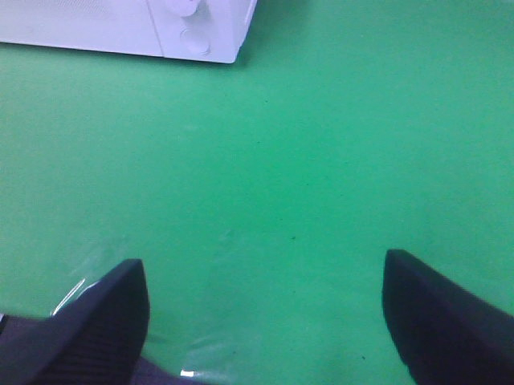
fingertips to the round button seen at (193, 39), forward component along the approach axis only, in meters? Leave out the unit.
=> 0.389
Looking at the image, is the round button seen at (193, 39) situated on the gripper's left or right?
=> left
